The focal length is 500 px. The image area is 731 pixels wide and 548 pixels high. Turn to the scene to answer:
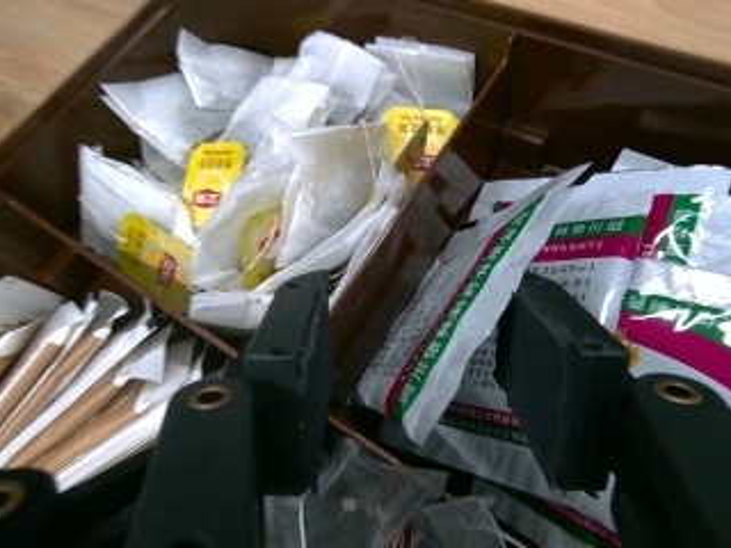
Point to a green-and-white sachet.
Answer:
(467, 304)

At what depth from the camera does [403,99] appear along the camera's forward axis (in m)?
0.17

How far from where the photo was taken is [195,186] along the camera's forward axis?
16.7cm

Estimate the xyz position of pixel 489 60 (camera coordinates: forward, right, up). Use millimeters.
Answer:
(160, 41, 70)

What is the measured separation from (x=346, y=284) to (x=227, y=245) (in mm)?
38

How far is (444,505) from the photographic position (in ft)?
0.31

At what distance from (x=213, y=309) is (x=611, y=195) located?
11.6 centimetres

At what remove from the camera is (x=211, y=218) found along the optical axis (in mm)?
141

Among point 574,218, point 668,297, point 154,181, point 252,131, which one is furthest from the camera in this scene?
point 154,181

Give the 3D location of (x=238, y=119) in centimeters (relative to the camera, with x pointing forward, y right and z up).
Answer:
(17.2, -4.4, 5.3)

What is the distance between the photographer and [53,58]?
28.0cm

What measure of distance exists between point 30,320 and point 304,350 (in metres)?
0.14

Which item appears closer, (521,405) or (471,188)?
(521,405)

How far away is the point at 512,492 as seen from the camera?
0.13 m

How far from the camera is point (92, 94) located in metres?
0.17

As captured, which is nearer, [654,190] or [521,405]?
[521,405]

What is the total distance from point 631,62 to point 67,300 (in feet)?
0.66

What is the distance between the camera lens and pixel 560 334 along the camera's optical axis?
0.242 feet
